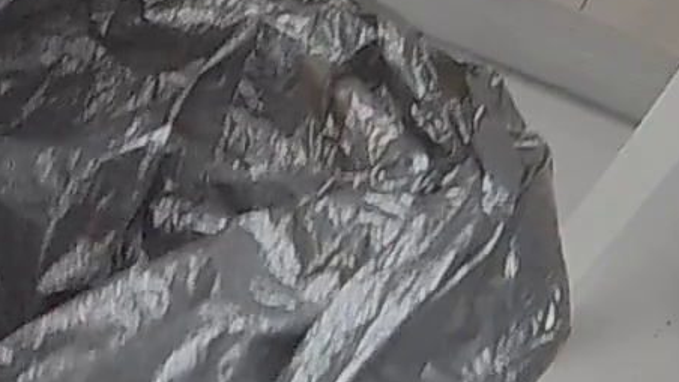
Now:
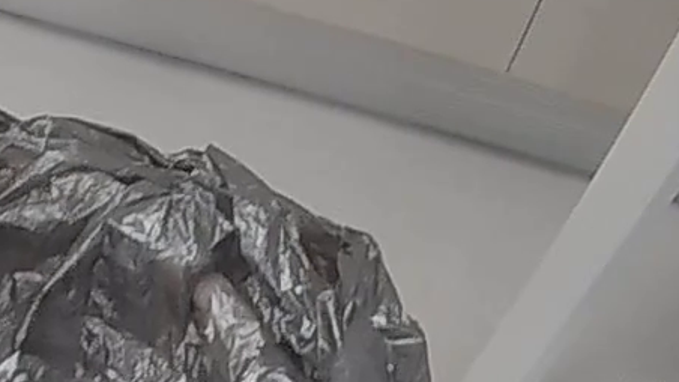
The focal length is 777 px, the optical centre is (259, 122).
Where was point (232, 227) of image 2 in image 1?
[375, 35]
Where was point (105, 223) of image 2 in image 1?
[258, 23]
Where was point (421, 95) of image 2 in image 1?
[491, 30]
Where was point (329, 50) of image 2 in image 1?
out of view
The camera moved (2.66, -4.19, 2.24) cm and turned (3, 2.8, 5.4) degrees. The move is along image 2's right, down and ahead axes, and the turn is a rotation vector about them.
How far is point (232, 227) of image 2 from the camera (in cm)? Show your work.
Same point in image 1: (375, 35)
Lens distortion: small
Corrected for the turn = (375, 35) rotated by (-3, -2.8, -5.4) degrees = (329, 68)
Disparity in y = 68 − 227 = -159 px
Pixels from centre = 68 − 122 = -54 px
Depth = (focal length × move down − pixels from centre × move ahead) / disparity = (777 × (-4.19) − (-54) × 2.24) / (-159) = (-3255.63 − (-120.96)) / (-159) = -3134.67 / (-159) = 19.7 cm
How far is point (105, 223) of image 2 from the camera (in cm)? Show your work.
Same point in image 1: (258, 23)
Lens distortion: small
Corrected for the turn = (258, 23) rotated by (-3, -2.8, -5.4) degrees = (213, 66)
Disparity in y = 66 − 223 = -157 px
Pixels from centre = 66 − 122 = -56 px
Depth = (focal length × move down − pixels from centre × move ahead) / disparity = (777 × (-4.19) − (-56) × 2.24) / (-157) = (-3255.63 − (-125.44)) / (-157) = -3130.19 / (-157) = 19.9 cm
